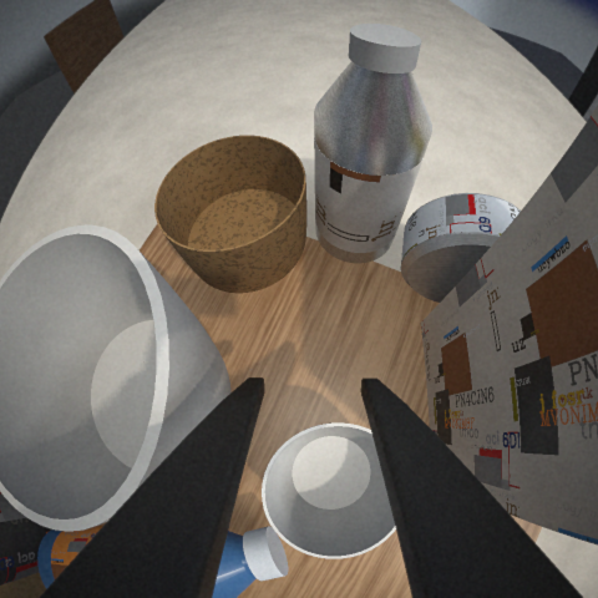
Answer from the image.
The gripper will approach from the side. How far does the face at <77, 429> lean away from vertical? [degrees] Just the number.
7

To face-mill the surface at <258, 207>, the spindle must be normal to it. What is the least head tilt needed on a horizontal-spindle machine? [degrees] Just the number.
90

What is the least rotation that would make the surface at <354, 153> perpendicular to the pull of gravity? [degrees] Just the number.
89

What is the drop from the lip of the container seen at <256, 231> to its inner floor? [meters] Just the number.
0.056

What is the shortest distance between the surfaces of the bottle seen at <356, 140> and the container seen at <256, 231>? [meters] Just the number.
0.005

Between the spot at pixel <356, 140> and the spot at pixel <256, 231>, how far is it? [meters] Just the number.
0.122

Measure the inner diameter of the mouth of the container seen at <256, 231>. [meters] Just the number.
0.094

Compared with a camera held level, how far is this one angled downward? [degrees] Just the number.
68

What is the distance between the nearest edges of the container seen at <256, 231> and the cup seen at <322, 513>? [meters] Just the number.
0.095

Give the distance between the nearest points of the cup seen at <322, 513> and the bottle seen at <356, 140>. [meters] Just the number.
0.110

